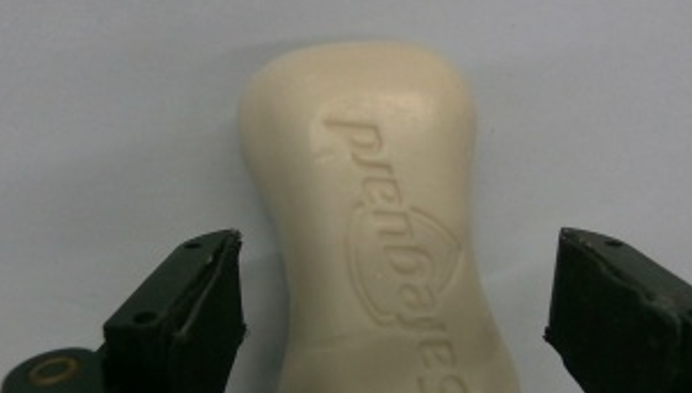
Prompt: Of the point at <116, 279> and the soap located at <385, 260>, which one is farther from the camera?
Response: point at <116, 279>

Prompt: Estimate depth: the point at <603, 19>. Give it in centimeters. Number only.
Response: 14.9

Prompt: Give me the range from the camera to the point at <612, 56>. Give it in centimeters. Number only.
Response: 14.8

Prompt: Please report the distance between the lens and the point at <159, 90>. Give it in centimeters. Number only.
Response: 12.7

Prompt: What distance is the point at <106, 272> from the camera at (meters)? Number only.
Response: 0.121

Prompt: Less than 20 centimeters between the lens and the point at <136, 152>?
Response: Yes.

